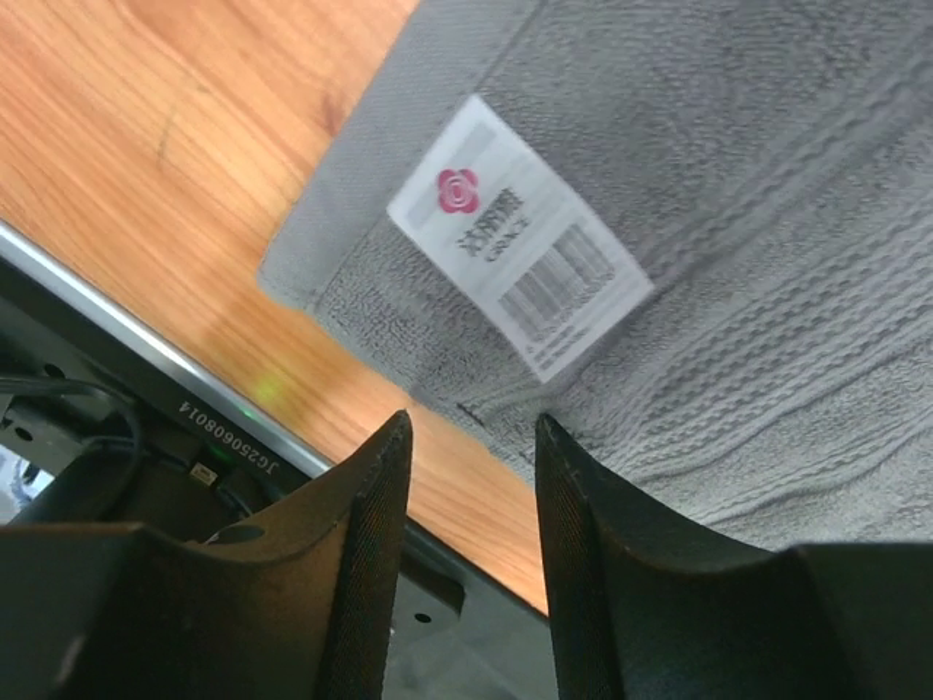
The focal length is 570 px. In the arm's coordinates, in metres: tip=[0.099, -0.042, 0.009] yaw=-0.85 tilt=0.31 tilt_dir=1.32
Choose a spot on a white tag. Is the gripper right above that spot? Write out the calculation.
White tag: pixel (518, 255)
Going straight down, the gripper lands at: (476, 415)
Gap right in the picture ≈ 0.010 m
Gap up in the picture ≈ 0.049 m
Picture right, in the arm's axes = (cos(yaw), sin(yaw)) = (cos(-0.85), sin(-0.85)) = (0.660, -0.751)
Picture up, in the arm's axes = (-sin(yaw), cos(yaw)) = (0.751, 0.660)
Move = gap right × picture right + gap up × picture up = 0.010 × (0.660, -0.751) + 0.049 × (0.751, 0.660) = (0.043, 0.025) m
New position = tip + move = (0.099, -0.042) + (0.043, 0.025) = (0.142, -0.017) m
Length of the move = √(0.043² + 0.025²) = 0.050 m
Lined up (within 0.02 m)? 0.050 ≥ 0.02, so no
